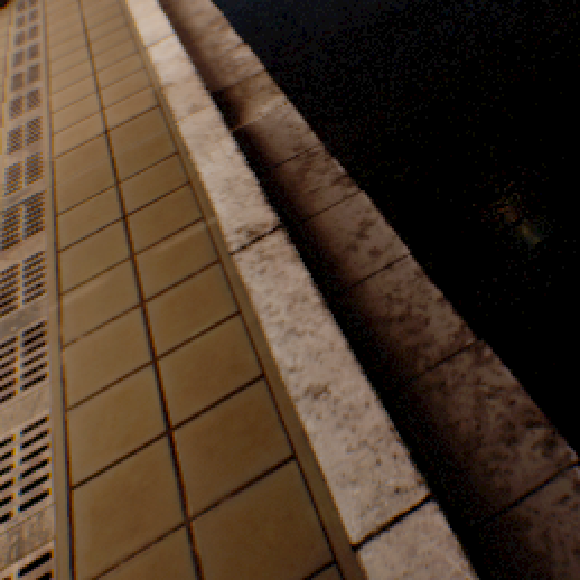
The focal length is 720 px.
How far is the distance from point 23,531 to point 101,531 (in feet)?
0.94

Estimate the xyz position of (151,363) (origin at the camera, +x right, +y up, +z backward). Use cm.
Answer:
(-46, -24, -267)

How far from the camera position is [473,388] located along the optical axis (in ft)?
7.32

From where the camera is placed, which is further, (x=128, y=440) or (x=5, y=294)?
(x=5, y=294)

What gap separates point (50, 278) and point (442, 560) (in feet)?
7.39

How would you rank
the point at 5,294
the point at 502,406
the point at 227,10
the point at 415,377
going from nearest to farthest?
the point at 502,406 → the point at 415,377 → the point at 5,294 → the point at 227,10

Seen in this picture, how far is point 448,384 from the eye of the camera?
7.48ft

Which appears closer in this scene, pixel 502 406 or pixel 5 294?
pixel 502 406

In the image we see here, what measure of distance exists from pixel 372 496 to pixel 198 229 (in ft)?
5.19

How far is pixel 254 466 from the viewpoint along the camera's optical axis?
2158mm

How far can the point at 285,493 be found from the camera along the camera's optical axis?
2047 mm

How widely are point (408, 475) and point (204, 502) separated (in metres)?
0.60

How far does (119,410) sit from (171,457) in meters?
0.34

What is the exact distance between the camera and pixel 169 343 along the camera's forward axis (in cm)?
270

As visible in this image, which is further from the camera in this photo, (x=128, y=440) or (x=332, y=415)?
(x=128, y=440)

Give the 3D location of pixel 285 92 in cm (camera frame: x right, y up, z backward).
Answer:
(-1, 119, -421)

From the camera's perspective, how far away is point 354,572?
71.1 inches

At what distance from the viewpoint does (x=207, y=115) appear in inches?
154

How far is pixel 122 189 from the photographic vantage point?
3695 mm

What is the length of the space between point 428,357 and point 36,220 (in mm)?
2300

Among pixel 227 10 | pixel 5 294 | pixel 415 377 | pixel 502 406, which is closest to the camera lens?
pixel 502 406

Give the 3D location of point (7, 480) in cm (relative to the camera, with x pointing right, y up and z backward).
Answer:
(-87, -58, -258)

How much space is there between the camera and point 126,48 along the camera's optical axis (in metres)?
5.23
